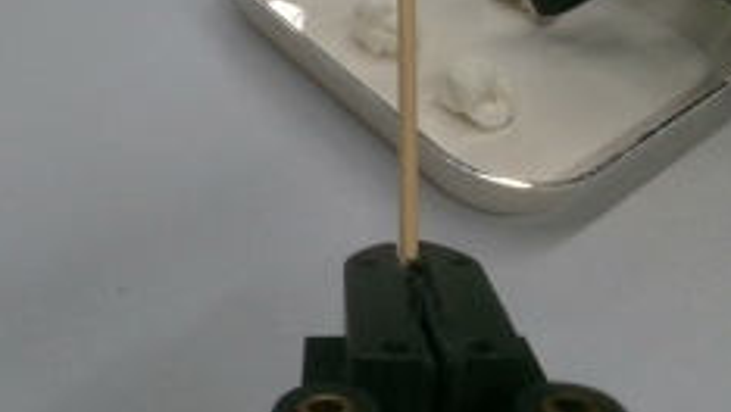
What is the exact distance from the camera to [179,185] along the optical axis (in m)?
0.185

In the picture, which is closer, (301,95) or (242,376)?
(242,376)

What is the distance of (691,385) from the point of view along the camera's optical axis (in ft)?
0.544

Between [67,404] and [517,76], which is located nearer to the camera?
[67,404]

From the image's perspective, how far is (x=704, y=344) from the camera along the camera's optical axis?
175mm

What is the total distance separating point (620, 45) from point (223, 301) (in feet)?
0.595

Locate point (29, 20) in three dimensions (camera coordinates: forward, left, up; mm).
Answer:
(224, 111, 61)

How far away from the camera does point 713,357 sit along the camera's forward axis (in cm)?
17.2

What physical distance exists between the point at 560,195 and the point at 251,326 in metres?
0.088

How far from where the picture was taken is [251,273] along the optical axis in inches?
6.64

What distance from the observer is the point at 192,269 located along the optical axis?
0.167 metres

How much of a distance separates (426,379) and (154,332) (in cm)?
9.7

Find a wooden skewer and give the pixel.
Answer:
(401, 60)

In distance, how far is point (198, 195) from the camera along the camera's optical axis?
184 millimetres

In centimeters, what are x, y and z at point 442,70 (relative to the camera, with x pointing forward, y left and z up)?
(23.4, -2.5, 4.5)

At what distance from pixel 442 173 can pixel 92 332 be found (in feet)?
0.323

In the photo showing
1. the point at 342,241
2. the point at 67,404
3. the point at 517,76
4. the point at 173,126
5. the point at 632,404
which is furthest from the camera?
the point at 517,76

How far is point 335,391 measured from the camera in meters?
0.070
